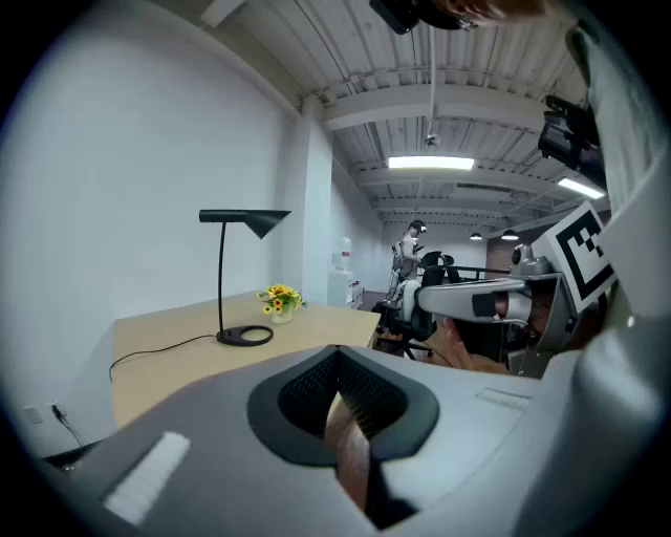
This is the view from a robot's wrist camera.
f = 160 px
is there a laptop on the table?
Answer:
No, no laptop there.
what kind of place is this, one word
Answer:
Office
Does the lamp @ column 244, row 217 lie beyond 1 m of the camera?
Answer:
No
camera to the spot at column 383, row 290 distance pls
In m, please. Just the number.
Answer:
5.47
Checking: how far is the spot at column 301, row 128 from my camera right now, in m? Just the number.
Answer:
1.35
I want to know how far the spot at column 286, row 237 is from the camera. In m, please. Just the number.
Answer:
1.45
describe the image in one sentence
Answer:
A fisheye wrist view past a gripper shows a light wood table with a black lamp and a small pot of yellow flowers, with robot equipment and a person standing in the background.
